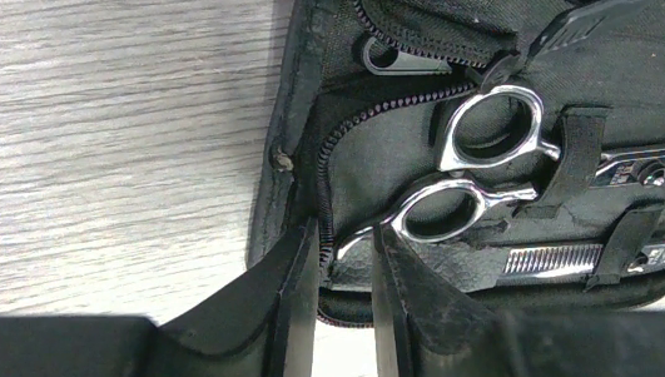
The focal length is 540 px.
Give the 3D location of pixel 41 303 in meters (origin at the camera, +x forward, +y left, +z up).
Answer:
(0.152, 0.079, -0.031)

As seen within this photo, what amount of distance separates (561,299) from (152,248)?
0.146 m

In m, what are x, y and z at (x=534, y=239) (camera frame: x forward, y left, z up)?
(0.177, -0.067, -0.017)

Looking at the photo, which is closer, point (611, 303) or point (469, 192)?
point (469, 192)

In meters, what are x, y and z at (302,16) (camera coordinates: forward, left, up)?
(0.112, 0.006, 0.036)

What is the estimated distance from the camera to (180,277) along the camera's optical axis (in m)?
0.158

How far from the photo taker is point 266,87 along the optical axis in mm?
124

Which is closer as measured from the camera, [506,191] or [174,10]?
[174,10]

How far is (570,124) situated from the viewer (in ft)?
0.478

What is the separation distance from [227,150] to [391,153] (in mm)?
41

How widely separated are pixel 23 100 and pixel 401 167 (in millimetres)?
88

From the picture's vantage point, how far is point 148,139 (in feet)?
0.412

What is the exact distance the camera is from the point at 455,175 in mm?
147

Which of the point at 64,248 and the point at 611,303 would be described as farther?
the point at 611,303

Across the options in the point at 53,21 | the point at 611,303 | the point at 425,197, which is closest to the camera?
the point at 53,21

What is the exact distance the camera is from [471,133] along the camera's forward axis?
142mm

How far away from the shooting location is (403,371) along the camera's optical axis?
64mm

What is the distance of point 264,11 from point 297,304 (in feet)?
0.197

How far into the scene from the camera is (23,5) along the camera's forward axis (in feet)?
0.328

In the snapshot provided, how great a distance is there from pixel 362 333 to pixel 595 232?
0.090 meters

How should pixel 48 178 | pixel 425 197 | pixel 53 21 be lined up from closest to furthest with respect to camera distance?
1. pixel 53 21
2. pixel 48 178
3. pixel 425 197

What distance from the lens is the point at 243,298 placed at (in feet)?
0.294
